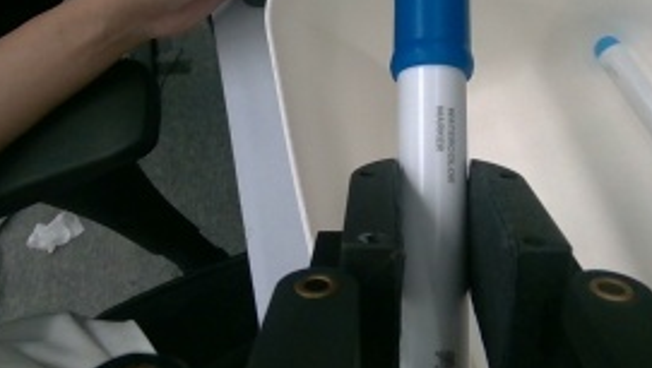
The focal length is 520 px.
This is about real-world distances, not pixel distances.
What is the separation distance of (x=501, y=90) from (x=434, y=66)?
0.220 metres

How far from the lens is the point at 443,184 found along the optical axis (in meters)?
0.093

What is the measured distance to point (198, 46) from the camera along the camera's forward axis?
1405 mm

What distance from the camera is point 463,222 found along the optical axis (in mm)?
92

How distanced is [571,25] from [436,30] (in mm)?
219

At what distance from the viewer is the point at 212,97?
4.351ft

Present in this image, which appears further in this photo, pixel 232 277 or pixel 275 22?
pixel 232 277

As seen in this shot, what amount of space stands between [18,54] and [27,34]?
0.015 metres

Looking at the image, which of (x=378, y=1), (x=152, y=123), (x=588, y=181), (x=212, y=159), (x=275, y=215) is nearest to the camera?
(x=378, y=1)

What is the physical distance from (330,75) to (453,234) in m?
0.164

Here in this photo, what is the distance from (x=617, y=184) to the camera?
0.851 feet

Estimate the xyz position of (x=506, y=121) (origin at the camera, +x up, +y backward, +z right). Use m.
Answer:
(0.037, -0.296, 0.106)

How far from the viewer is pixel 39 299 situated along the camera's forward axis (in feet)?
4.313

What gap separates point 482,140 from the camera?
299 millimetres

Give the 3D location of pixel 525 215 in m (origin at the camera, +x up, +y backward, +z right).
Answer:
(-0.005, -0.077, 0.030)

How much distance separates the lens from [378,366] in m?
0.076

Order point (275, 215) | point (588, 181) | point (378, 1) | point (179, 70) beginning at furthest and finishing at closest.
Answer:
1. point (179, 70)
2. point (275, 215)
3. point (588, 181)
4. point (378, 1)

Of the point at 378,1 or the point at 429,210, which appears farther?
the point at 378,1

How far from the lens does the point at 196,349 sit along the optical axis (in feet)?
1.432

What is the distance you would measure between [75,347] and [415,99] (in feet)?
1.429

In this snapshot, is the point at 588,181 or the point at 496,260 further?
the point at 588,181

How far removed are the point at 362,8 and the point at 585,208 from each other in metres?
0.153

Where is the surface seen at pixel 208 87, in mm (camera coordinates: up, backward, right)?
(243, -1343, -292)
